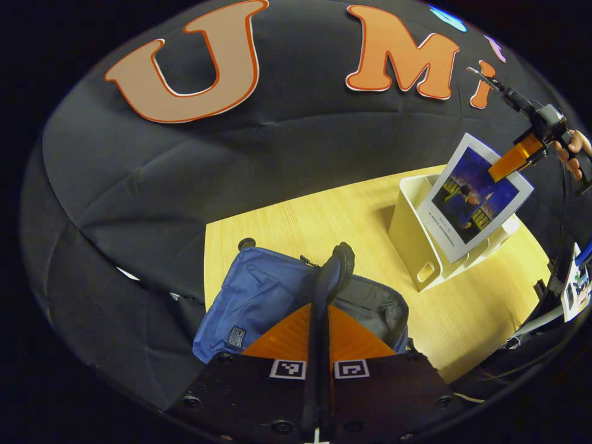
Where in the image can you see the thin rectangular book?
(476, 197)

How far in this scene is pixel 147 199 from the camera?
0.451m

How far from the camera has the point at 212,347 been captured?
0.915ft

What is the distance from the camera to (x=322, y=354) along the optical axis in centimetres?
7.7

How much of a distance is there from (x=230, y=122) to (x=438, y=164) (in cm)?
78.6

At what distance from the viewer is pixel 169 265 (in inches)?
25.83

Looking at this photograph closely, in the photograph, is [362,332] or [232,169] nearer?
[362,332]

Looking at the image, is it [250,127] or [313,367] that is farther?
[250,127]

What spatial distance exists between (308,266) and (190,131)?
0.432 meters

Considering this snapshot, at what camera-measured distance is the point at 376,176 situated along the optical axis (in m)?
0.657

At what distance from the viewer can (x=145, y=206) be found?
1.518 ft

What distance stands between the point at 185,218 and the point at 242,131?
381 millimetres

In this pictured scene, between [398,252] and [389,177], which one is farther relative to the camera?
[389,177]

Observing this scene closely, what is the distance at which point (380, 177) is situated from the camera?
66.3cm

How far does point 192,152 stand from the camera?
406 millimetres

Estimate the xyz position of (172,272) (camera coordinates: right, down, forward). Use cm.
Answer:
(-51.7, 23.2, 68.2)

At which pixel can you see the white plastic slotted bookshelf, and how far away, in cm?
(412, 238), 40.5 cm

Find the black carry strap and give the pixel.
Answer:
(333, 274)

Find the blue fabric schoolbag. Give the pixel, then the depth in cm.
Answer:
[254,292], 36.5 cm

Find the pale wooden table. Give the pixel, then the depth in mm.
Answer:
(313,219), 608 mm

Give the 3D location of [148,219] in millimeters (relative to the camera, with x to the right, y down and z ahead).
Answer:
(-472, -14, 503)
